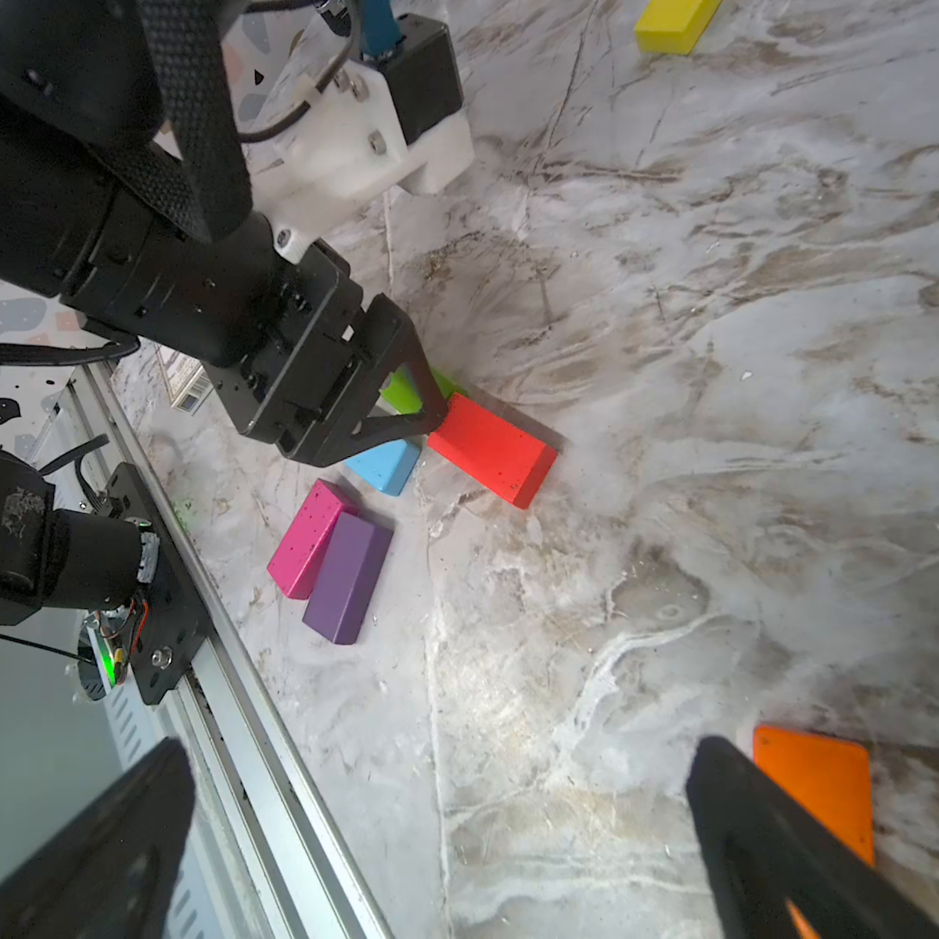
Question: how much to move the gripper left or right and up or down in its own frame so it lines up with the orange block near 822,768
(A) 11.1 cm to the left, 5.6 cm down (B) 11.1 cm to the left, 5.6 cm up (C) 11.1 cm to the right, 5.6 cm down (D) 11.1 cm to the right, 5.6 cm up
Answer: C

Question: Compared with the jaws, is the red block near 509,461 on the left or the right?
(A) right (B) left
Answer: A

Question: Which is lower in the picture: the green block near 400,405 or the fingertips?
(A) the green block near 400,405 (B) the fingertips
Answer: B

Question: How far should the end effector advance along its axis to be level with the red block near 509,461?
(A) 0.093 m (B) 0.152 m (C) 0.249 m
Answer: B

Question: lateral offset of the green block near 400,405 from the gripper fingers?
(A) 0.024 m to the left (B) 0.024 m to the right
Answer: A

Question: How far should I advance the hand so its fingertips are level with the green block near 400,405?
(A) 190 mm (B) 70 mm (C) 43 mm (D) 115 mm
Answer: A

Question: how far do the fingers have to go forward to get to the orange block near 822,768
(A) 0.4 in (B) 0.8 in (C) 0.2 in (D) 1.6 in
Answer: D

